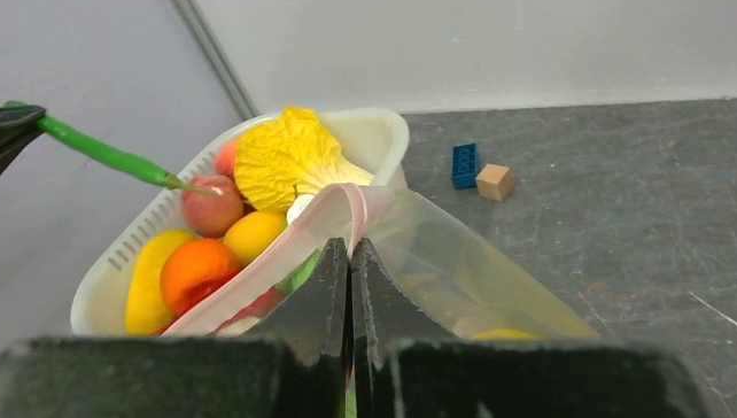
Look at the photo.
**What depth would a depth sensor at the camera report for the spot at pixel (46,314)? Report lengths in cm. Return JSON.**
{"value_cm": 71.6}

**Checking: how far is the spot at pixel (304,117) from my camera right now? Report lengths in cm. Return JSON.**
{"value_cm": 55.9}

**For this image, is the spot at pixel (326,154) less than 23 cm away from the camera? Return JSON.**
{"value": false}

**How far away does the spot at pixel (77,45) sit from the point where this was shot? Report lengths in cm. Return JSON.**
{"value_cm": 72.1}

**What's the front-to-back distance from the spot at pixel (673,338) to the spot at pixel (634,169), relative to the camera? Report lengths in cm. Return JSON.**
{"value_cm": 14.4}

**Is the spot at pixel (703,172) less than 30 cm out from the lens? Return JSON.**
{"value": false}

**Estimate the real-world distance between the spot at pixel (703,172) and the spot at pixel (634,169). Report lengths in cm. Return JSON.**
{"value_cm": 6.4}

